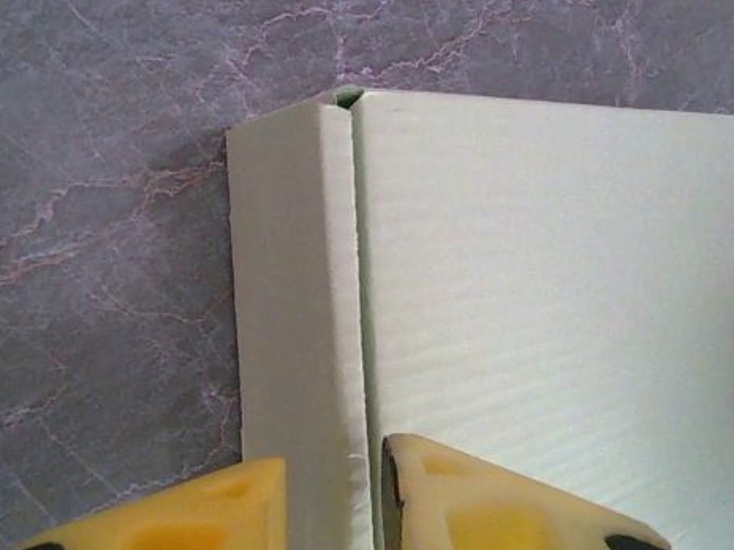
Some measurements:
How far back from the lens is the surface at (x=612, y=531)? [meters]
Its depth is about 0.067 m.

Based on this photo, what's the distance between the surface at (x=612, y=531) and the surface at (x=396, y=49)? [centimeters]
~11.7 cm

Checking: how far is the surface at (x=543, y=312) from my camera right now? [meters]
Approximately 0.123 m.

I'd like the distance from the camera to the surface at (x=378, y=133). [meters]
It's roughly 0.097 m from the lens.

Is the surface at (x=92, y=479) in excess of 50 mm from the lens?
yes

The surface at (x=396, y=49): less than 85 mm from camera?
no

